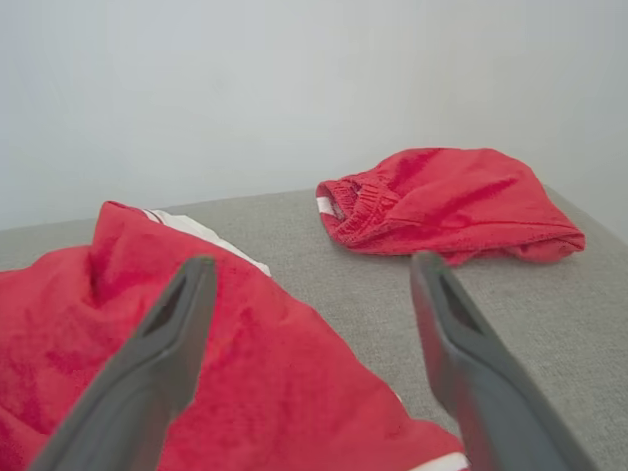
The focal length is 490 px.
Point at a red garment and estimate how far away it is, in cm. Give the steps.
Location: (455, 201)
Edges: (320, 206), (555, 206)
Size in the image = 555 − 320 = 235 px
True size ≈ 19.3 cm
Depth = focal length × true size / size in the image = 490 × 19.3 / 235 = 40.2 cm
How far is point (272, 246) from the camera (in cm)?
40.8
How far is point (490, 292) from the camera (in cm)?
34.5
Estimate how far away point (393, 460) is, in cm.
21.6
